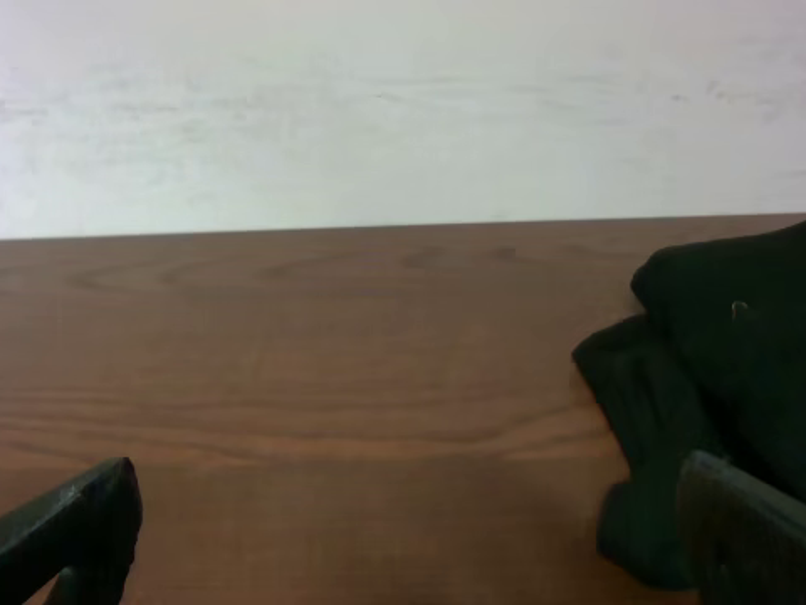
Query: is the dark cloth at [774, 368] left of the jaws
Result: No
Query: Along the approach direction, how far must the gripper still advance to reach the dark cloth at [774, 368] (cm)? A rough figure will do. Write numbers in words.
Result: Seventeen centimetres
